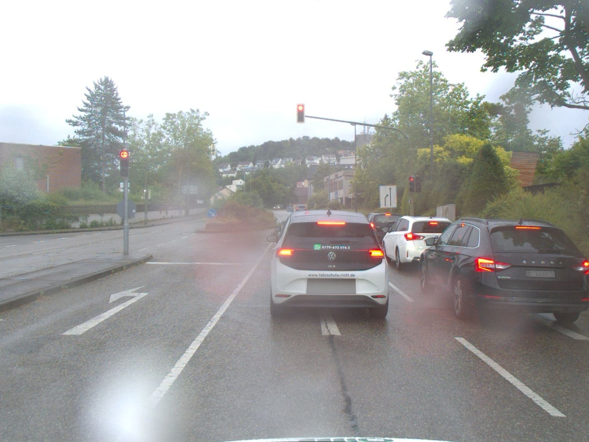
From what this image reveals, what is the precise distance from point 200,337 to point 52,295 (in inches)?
185

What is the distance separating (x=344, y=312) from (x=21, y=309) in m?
4.97

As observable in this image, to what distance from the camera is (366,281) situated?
8.30 metres

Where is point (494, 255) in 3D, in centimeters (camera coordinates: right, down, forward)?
(276, 46, 810)

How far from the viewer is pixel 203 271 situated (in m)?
15.1

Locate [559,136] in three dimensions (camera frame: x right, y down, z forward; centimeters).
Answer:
(3545, -1077, 7832)

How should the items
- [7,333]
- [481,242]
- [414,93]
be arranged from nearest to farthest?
[7,333]
[481,242]
[414,93]

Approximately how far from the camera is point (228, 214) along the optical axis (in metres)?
39.9

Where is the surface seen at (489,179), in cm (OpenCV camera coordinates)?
(930, -189, 2797)

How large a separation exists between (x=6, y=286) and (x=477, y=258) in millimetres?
8528

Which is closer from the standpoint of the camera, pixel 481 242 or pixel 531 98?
pixel 481 242

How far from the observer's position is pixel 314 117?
31957 mm

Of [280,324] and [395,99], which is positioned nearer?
[280,324]

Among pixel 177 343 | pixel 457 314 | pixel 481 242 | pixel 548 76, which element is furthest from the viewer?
pixel 548 76

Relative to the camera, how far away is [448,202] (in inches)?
1237

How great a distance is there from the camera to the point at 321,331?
8116 millimetres

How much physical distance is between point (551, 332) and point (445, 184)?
2500 cm

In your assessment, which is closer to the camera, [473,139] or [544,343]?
[544,343]

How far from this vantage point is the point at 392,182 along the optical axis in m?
48.5

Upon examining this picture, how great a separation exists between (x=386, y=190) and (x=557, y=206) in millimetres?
21112

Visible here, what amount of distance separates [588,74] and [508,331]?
894cm

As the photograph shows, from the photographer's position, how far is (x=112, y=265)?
1533cm

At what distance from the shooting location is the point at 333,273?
8.26 meters
